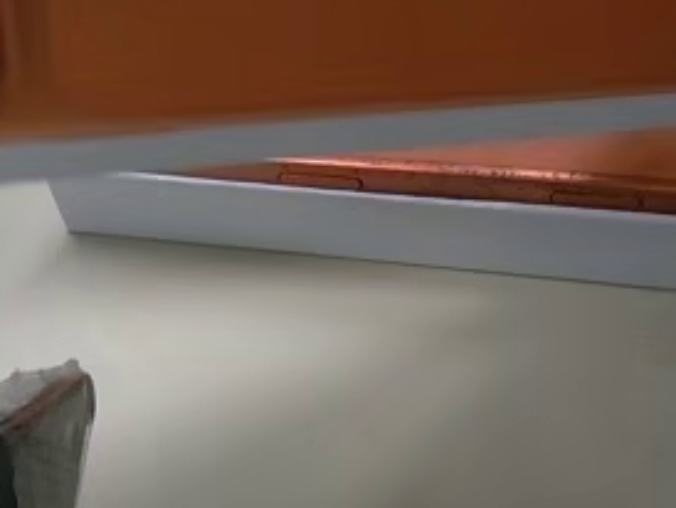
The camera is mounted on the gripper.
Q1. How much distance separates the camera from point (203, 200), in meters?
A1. 0.168 m.

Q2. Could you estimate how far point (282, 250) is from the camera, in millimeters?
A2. 174 mm.

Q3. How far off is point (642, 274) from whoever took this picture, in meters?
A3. 0.162 m.

